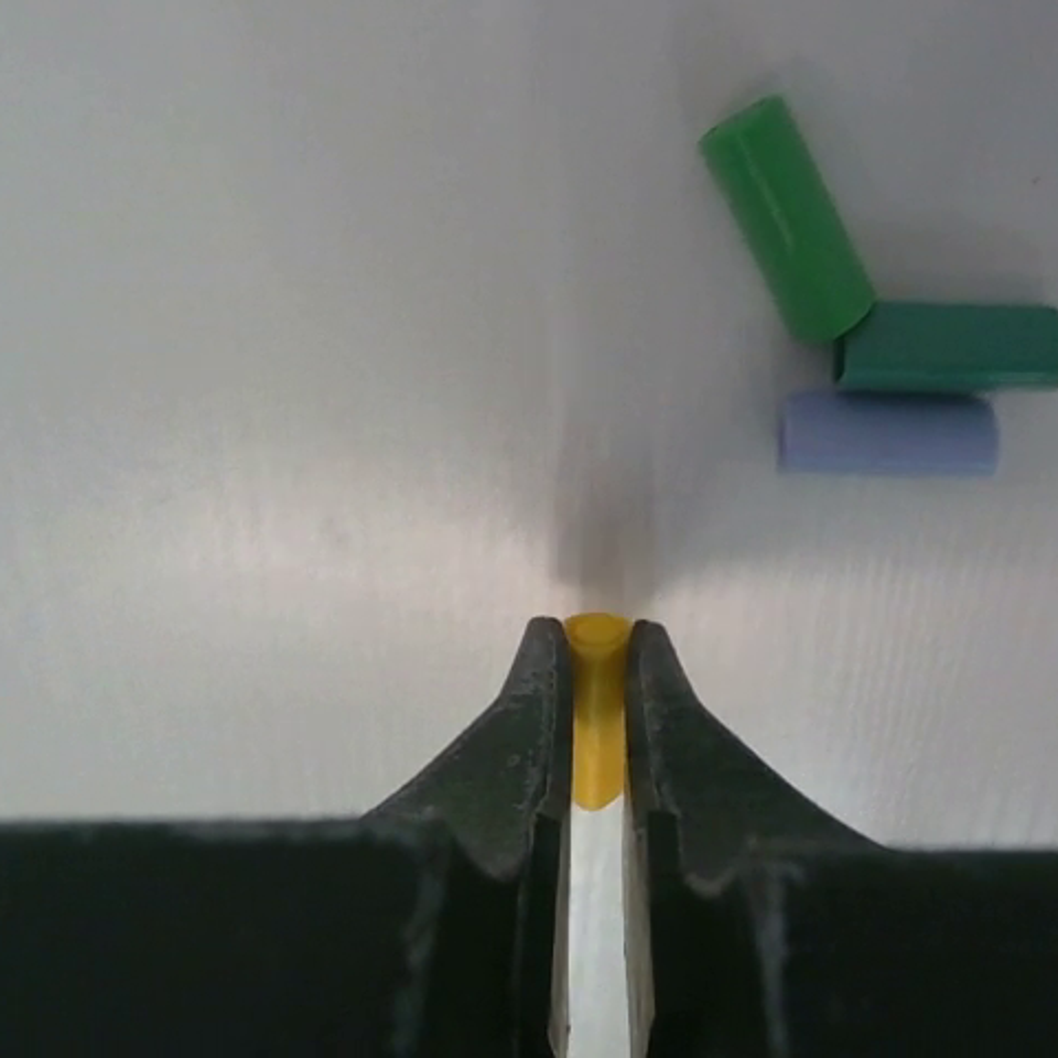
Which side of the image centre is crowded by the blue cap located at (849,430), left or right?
right
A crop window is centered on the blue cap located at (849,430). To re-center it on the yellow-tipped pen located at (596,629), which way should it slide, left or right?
left
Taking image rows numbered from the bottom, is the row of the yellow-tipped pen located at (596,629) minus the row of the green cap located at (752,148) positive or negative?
negative
